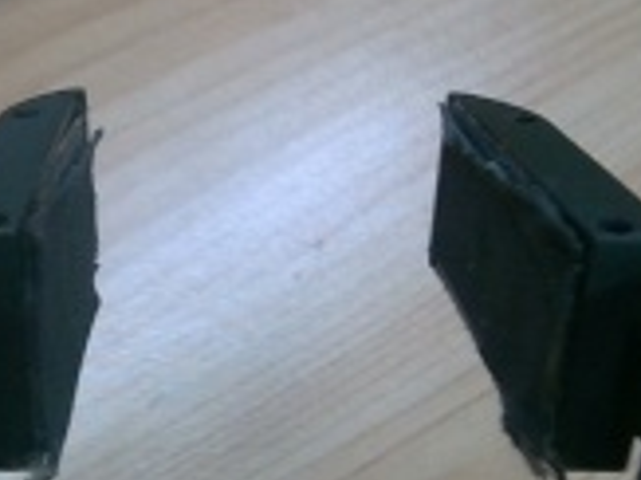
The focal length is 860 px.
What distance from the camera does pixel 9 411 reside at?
0.265 feet

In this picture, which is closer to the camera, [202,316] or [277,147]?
[202,316]

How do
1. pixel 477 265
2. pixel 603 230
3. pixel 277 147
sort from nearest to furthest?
pixel 603 230 < pixel 477 265 < pixel 277 147

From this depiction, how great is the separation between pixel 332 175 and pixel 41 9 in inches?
3.17

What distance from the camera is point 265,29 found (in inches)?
8.35

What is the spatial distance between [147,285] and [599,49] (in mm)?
143

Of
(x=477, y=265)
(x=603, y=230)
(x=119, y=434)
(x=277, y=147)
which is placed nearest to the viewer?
(x=603, y=230)

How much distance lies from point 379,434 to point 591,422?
9.3 centimetres

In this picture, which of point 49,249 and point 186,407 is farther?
point 186,407

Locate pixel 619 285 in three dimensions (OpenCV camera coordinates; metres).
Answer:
(0.026, 0.004, 0.080)

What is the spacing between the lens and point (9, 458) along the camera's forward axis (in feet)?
0.271

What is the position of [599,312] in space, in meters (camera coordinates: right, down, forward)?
(0.025, 0.006, 0.081)

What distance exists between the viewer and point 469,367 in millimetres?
188

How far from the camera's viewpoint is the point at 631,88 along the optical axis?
0.775 ft

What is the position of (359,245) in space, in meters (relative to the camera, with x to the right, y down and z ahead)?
(0.008, 0.001, 0.193)

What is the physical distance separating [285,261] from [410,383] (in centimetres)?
3.6

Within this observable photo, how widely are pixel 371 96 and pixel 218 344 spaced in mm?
76

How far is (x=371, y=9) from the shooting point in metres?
0.224

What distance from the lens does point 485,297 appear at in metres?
0.100

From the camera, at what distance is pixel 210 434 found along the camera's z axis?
0.166 m

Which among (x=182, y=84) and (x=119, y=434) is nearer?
(x=119, y=434)

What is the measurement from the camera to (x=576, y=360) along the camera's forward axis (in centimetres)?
8.4

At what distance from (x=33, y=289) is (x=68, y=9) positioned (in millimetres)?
140
